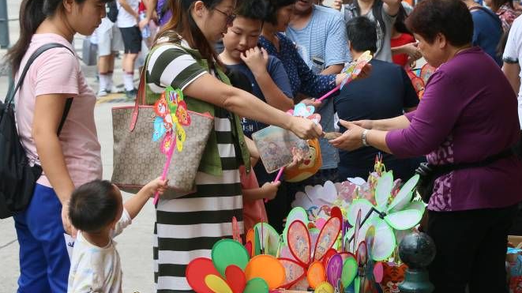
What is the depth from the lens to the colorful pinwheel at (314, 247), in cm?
356.8
